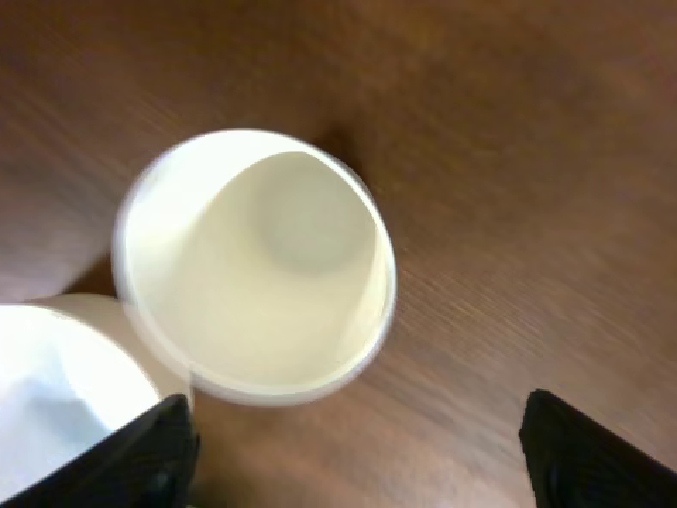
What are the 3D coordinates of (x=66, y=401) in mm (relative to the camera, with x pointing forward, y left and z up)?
(252, 145, -79)

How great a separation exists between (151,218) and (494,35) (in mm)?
148

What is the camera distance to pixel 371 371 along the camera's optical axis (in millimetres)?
225

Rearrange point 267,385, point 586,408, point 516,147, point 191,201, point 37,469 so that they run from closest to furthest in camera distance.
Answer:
point 267,385
point 191,201
point 516,147
point 586,408
point 37,469

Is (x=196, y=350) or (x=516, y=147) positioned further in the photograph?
(x=516, y=147)

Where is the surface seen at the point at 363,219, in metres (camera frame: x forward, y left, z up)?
(0.205, -0.011, 0.015)

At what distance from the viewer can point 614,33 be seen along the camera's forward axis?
0.571 ft

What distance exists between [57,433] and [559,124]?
0.293 metres

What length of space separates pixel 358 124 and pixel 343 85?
1.8 cm

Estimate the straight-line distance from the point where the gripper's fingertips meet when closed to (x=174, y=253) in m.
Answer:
0.091

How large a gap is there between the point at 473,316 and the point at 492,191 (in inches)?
2.31

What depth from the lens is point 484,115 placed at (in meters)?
0.189

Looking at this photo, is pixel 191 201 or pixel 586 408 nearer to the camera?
pixel 191 201

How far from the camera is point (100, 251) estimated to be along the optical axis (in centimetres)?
23.2

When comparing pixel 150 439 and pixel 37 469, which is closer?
pixel 150 439

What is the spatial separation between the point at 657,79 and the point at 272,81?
0.519ft

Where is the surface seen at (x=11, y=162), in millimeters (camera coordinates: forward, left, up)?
(227, 156, 44)

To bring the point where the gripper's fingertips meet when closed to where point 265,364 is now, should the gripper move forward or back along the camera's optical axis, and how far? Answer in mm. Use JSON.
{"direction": "forward", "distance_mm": 52}

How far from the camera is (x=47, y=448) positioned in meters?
0.248

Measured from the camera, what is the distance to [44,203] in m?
0.230

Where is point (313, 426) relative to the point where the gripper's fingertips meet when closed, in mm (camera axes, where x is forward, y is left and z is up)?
(142, 17, -55)

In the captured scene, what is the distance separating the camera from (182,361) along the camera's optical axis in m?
0.141

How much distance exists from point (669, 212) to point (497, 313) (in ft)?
0.277

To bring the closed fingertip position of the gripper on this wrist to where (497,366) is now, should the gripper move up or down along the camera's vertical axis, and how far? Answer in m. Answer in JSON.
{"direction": "down", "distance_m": 0.020}

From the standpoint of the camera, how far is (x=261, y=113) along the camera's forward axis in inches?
8.01

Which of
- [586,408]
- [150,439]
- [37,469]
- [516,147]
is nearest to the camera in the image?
[150,439]

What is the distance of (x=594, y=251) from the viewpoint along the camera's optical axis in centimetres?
19.5
